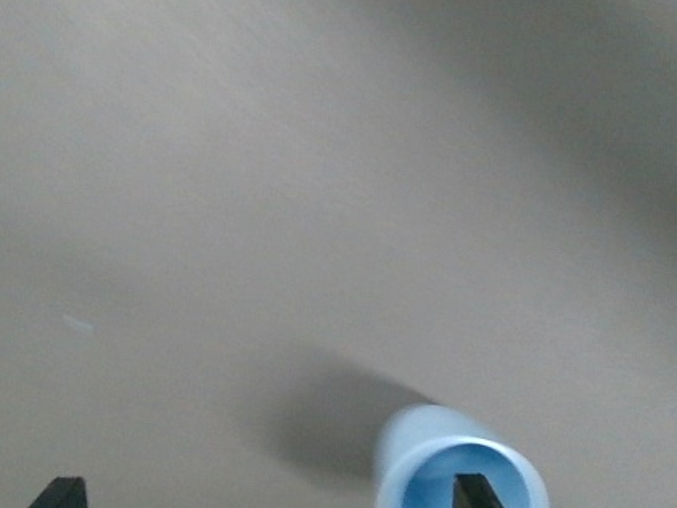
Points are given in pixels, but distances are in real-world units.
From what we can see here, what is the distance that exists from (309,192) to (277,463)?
0.18 meters

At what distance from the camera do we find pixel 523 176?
1.331ft

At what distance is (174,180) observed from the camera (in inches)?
15.65

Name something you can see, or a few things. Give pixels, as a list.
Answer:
- cup (420, 491)

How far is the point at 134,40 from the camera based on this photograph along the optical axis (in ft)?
1.29

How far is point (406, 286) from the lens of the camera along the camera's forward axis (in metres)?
0.41

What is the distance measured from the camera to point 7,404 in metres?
0.40

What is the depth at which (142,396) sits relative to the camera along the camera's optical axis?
40.2cm

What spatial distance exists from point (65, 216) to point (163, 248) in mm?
67

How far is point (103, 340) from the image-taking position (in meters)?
0.40

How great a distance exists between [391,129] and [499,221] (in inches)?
3.57

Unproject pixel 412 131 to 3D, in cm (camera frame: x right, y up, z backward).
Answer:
(4.7, 7.8, -40.2)

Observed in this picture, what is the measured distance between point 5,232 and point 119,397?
13.1 cm

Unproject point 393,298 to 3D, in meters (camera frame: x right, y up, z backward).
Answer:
(0.035, -0.029, -0.405)

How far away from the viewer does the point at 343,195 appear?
40.2cm
